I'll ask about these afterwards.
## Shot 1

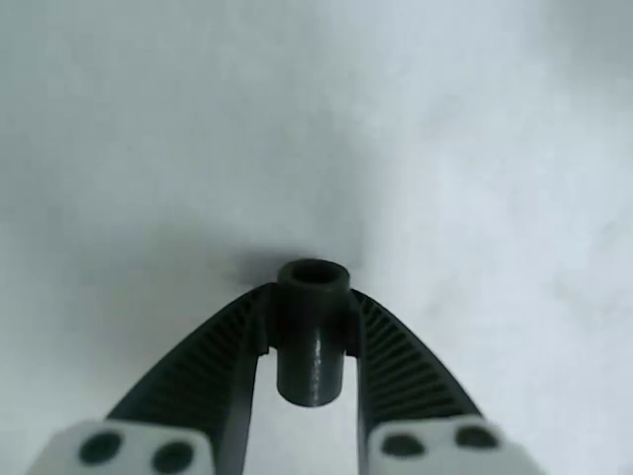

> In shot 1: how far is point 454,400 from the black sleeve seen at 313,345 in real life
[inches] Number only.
1.8
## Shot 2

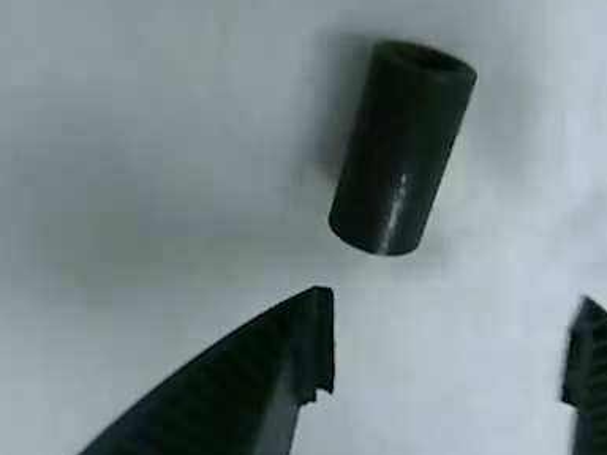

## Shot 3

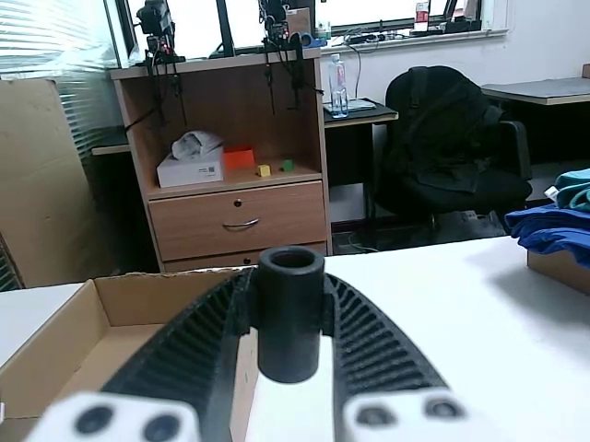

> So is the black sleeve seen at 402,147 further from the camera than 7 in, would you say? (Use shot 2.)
nope
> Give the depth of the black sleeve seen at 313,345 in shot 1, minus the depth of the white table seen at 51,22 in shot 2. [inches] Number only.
-0.8
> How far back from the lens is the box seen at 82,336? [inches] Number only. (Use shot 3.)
12.7
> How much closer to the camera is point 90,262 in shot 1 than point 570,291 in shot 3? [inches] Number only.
7.1
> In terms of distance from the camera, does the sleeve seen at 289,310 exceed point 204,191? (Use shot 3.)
nope
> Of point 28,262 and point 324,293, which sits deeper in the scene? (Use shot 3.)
point 28,262
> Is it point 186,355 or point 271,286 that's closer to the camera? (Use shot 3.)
point 186,355
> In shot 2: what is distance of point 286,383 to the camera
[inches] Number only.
4.6
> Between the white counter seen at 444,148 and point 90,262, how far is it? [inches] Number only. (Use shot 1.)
4.8
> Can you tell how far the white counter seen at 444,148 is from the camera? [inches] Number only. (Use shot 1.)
5.2
